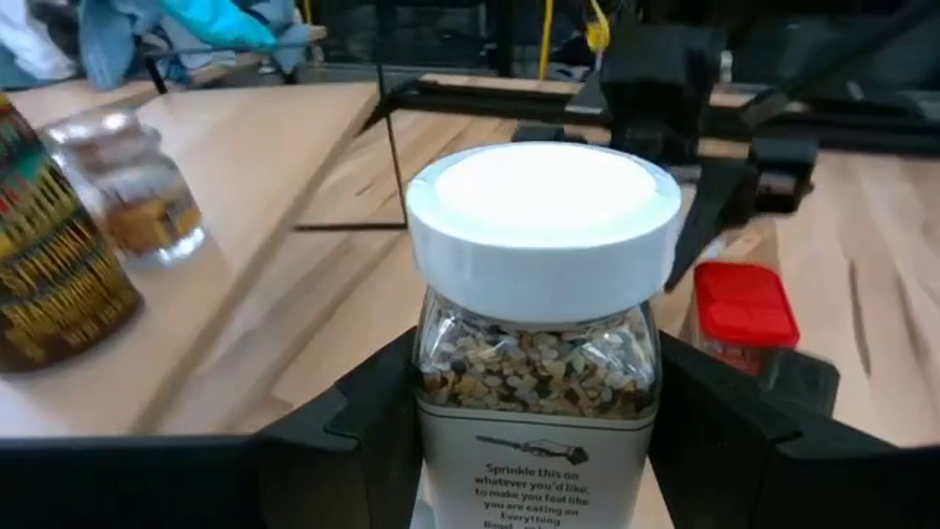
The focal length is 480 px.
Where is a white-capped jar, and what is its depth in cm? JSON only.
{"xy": [544, 219], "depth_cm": 7.2}
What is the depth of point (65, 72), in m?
1.20
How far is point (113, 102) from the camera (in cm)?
106.6
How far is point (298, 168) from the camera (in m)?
0.28
